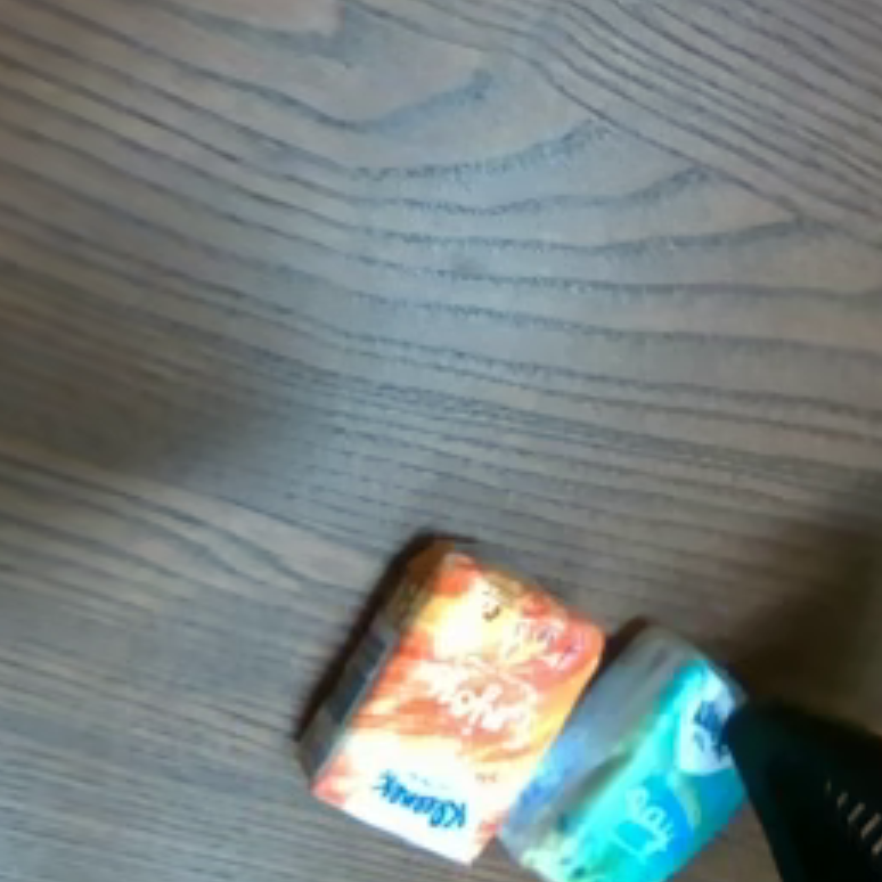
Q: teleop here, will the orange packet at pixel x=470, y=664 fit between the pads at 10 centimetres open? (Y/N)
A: Y.
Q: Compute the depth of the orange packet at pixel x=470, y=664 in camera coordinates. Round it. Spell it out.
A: Twenty-eight centimetres.
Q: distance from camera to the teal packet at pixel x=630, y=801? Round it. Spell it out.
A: Thirty centimetres.
